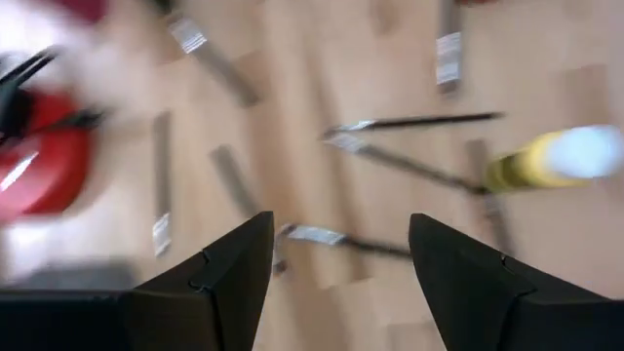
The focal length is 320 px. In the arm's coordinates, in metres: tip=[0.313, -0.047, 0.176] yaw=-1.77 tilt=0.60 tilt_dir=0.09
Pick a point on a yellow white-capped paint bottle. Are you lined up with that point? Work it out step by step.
Yellow white-capped paint bottle: at (575, 155)
Spot straight below the gripper: (364, 244)
Error right in the image: about 0.116 m
Error up in the image: about 0.042 m
Image right, in the arm's axes = (cos(yaw), sin(yaw)) = (cos(-1.77), sin(-1.77)) = (-0.198, -0.980)
Image up, in the arm's axes = (-sin(yaw), cos(yaw)) = (0.980, -0.198)
Move = error right * image right + error up * image up = 0.116 * (-0.198, -0.980) + 0.042 * (0.980, -0.198) = (0.018, -0.122) m
Target = tip + move = (0.313, -0.047) + (0.018, -0.122) = (0.331, -0.169) m
Distance to move = sqrt(0.018^2 + (-0.122)^2) = 0.123 m
Lined up (within 0.02 m)? 0.123 >= 0.02, so no
